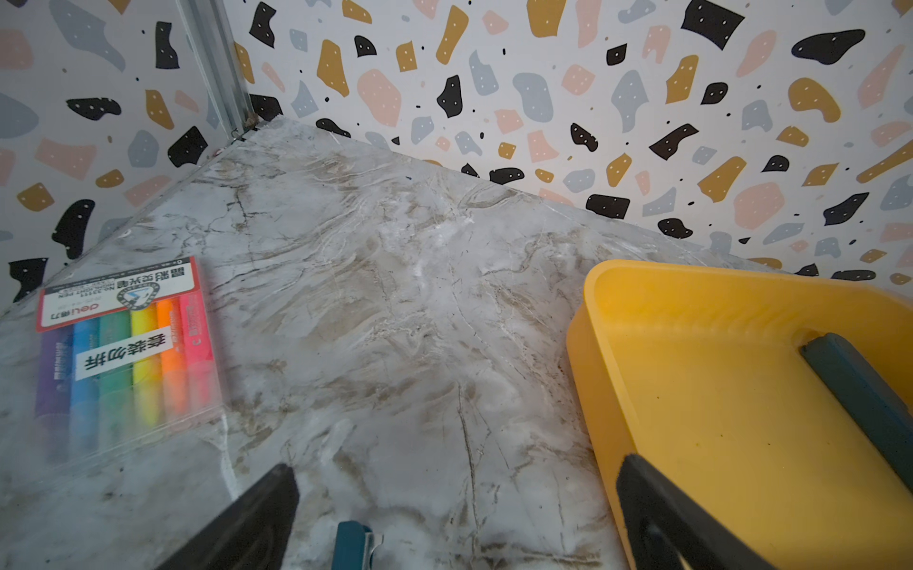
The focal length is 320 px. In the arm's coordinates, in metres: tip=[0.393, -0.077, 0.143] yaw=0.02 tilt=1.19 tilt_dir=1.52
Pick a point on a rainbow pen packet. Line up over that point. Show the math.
Rainbow pen packet: at (124, 345)
Going straight down, the gripper lands at: (411, 535)
Offset right in the picture ≈ -0.199 m
Offset up in the picture ≈ 0.092 m
Picture right, in the arm's axes = (cos(yaw), sin(yaw)) = (cos(0.02), sin(0.02)) = (1.000, 0.020)
Picture up, in the arm's axes = (-sin(yaw), cos(yaw)) = (-0.020, 1.000)
Move = offset right × picture right + offset up × picture up = -0.199 × (1.000, 0.020) + 0.092 × (-0.020, 1.000) = (-0.201, 0.088) m
Target = tip + move = (0.393, -0.077) + (-0.201, 0.088) = (0.192, 0.011) m
Distance to move = √((-0.201)² + 0.088²) = 0.219 m
Lined up already (within 0.02 m)? 0.219 ≥ 0.02, so no
